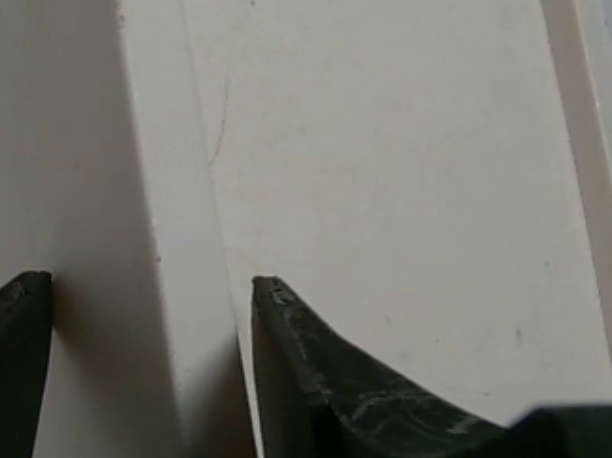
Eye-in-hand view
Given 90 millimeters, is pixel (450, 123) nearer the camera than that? no
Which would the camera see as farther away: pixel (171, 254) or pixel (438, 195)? Pixel (438, 195), it's more distant.
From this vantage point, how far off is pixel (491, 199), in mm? I'd estimate 226 millimeters.
